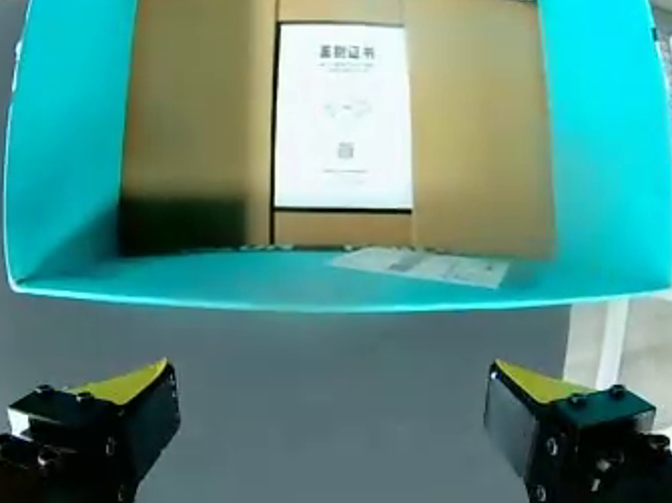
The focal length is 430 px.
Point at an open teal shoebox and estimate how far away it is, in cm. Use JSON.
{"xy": [75, 89], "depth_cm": 25.3}
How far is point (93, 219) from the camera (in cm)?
29.1
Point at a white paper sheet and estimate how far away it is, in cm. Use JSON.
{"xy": [338, 117], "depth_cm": 34.5}
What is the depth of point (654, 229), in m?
0.212
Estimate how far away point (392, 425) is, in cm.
35.2
